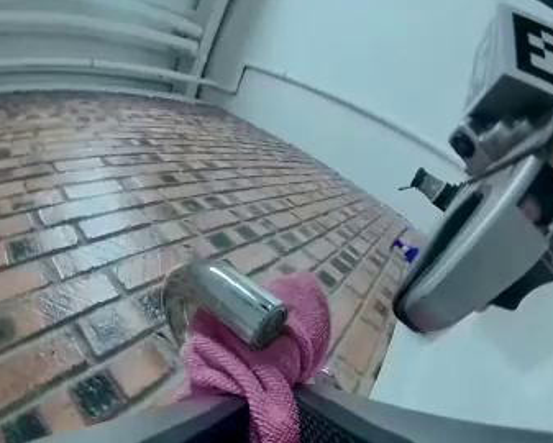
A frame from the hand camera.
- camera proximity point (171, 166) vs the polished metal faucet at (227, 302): The polished metal faucet at (227, 302)
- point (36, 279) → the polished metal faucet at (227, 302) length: 30.9 centimetres
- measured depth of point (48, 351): 17.3 centimetres
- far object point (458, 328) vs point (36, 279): Point (458, 328)
